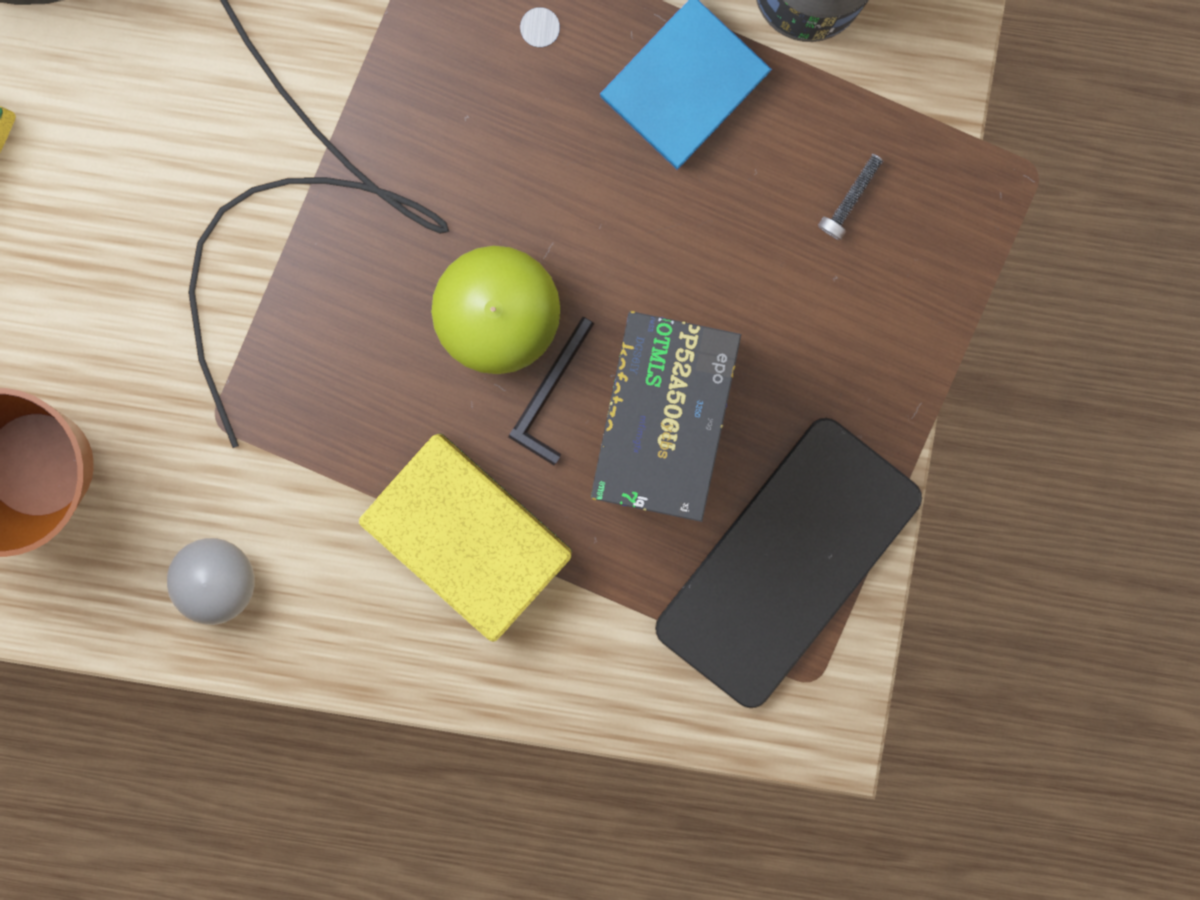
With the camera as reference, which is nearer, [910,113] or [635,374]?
[635,374]

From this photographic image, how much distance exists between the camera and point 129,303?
1570 mm

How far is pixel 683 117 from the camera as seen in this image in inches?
60.79

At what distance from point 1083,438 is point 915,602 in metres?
0.191

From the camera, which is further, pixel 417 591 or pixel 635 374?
pixel 417 591

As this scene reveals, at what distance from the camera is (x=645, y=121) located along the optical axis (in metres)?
1.544

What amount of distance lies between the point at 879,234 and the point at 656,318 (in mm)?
196

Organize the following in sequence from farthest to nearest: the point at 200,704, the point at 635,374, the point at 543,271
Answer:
1. the point at 200,704
2. the point at 543,271
3. the point at 635,374

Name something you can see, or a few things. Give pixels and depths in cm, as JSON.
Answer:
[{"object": "coin", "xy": [540, 27], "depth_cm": 156.1}, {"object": "phone", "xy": [788, 563], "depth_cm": 156.5}]

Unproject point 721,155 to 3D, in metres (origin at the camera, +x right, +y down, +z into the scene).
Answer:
(0.068, -0.165, 1.565)

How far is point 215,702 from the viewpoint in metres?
2.284

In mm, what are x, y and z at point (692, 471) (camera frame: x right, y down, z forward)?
(47, 11, 1430)

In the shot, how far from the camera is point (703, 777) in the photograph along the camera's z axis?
2.284 meters

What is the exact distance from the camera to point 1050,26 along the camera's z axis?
2.261 m

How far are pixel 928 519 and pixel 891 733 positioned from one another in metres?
0.178

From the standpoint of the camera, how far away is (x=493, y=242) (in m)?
1.567

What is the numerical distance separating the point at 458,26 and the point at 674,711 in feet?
1.326

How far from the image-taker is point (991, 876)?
2286 millimetres
